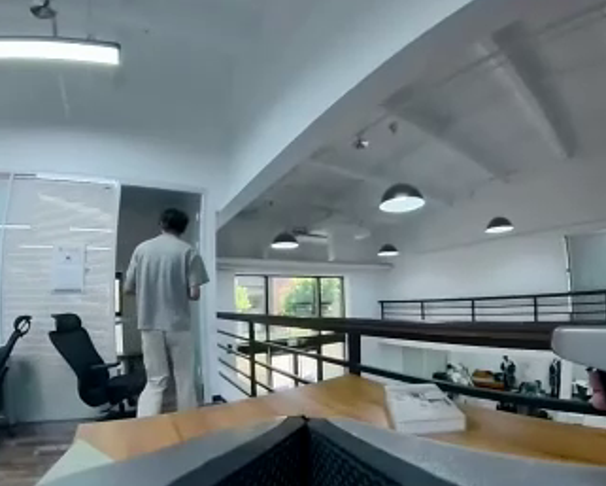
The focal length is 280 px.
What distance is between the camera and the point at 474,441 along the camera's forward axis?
482mm

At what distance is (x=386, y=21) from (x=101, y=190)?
282.9 centimetres

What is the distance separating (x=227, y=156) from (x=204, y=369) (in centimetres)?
240.3

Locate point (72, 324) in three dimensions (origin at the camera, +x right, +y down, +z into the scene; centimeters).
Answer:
(-203.3, 65.8, 204.0)

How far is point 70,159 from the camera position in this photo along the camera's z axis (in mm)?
2420

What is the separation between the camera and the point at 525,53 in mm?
2482

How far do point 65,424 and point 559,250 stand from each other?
8228mm

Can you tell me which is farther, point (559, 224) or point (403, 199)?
point (559, 224)

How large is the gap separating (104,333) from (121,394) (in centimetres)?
76.8

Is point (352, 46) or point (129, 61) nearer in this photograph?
point (352, 46)

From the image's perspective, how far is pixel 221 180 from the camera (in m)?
3.28

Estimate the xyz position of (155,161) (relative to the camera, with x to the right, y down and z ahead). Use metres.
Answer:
(-1.591, -0.911, 2.901)

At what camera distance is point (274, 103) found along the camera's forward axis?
87.92 inches

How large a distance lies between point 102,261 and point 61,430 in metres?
1.60

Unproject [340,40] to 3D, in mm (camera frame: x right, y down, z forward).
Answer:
(216, -1199, 1524)

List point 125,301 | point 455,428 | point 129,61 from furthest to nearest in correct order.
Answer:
point 125,301 > point 129,61 > point 455,428

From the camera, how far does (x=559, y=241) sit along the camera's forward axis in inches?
188.36

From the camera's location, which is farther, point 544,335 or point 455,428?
point 544,335

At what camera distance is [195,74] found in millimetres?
2958

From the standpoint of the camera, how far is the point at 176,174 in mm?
2997

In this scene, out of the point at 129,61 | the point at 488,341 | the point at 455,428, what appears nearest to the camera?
the point at 455,428

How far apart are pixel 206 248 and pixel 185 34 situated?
7.195ft

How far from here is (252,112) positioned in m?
2.65
